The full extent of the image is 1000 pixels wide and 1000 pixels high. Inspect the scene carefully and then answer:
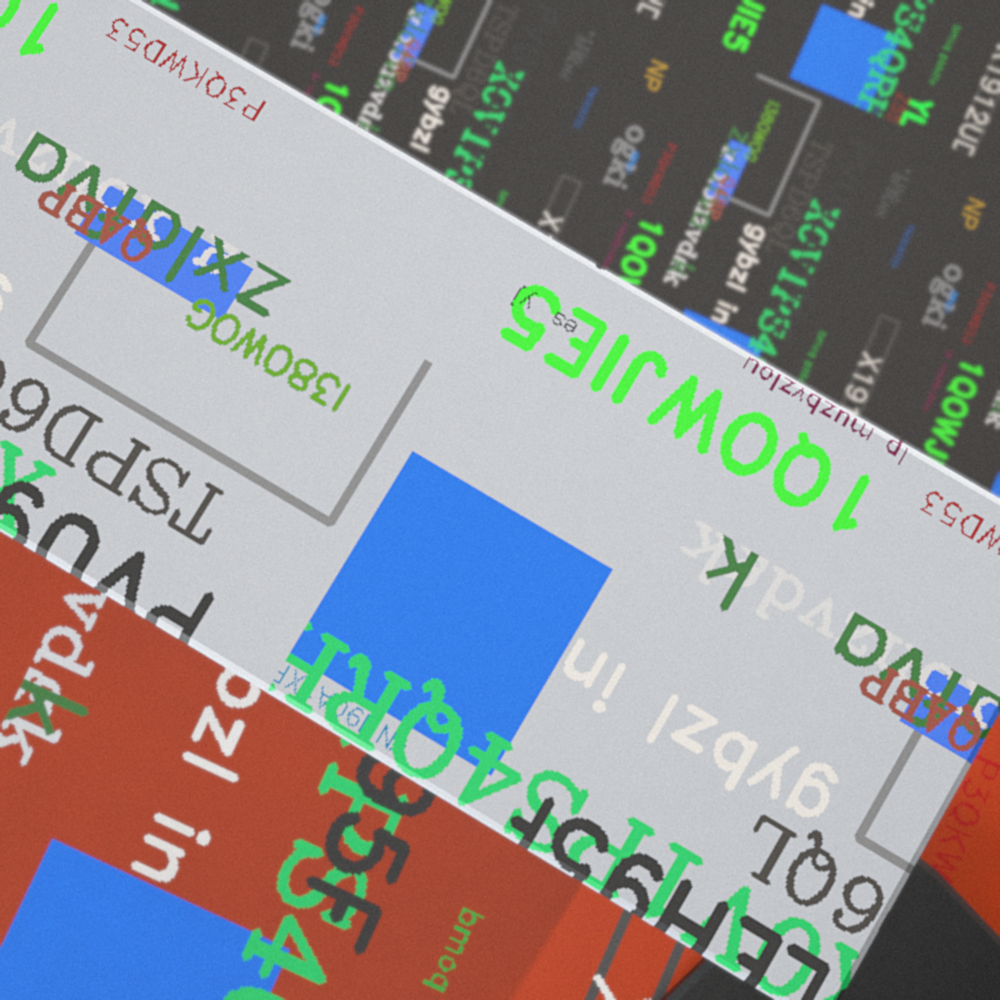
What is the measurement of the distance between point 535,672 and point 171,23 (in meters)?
0.079

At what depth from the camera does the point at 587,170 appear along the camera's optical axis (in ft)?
3.980

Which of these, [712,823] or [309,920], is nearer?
[712,823]

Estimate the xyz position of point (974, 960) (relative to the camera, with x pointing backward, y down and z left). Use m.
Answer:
(-0.464, 0.122, -0.126)

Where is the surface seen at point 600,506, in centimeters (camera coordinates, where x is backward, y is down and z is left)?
(-18.0, 0.1, -1.0)

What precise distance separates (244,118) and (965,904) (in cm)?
35.3

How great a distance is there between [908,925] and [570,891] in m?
0.090

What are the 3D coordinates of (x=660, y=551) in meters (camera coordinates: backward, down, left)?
(-0.180, 0.005, -0.016)

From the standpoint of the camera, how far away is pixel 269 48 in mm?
1223

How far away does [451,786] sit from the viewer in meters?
0.177

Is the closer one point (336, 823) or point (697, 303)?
point (336, 823)

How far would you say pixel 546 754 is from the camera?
177 millimetres

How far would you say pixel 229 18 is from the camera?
1.226 metres

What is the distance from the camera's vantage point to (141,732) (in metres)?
0.481

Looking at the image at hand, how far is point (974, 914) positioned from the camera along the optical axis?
1.531 ft

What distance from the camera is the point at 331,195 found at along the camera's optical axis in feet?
0.605

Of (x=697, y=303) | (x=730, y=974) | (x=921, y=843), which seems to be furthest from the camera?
(x=697, y=303)

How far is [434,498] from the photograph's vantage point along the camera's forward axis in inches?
7.11

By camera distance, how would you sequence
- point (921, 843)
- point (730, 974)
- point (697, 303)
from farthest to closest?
1. point (697, 303)
2. point (730, 974)
3. point (921, 843)

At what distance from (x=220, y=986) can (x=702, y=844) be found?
12.86 inches

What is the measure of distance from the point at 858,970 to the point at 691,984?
44 millimetres

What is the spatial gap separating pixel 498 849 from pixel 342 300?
1.040 ft
